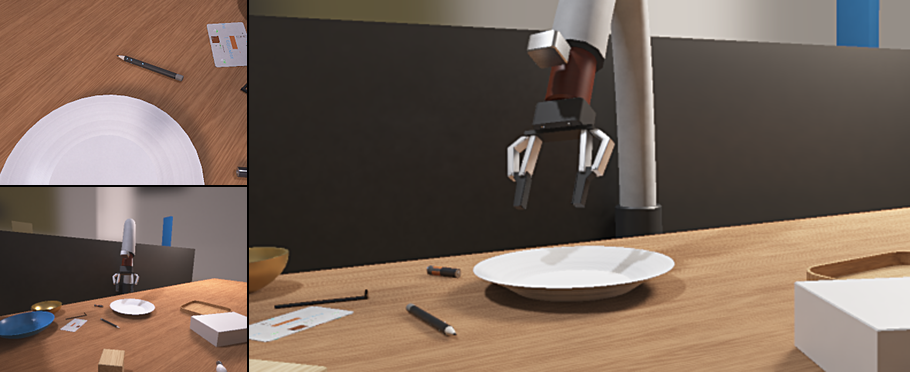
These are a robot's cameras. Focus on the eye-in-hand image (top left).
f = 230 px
Need depth of the spot at [112, 63] from the camera.

Maybe 33.0 centimetres.

Of the plate near [111, 170] and the card near [230, 45], which has the smaller depth?

I'd say the plate.

what is distance of the spot at [224, 160] to the camera

I'd estimate 22.5 centimetres.

which is nearer, the spot at [138, 163] or the pen near [152, 67]

The spot at [138, 163].

What's the depth to the spot at [101, 157]?

Its depth is about 24.3 centimetres.

Would the spot at [214, 153] be farther from the viewpoint than the spot at [161, 8]? Answer yes or no.

no

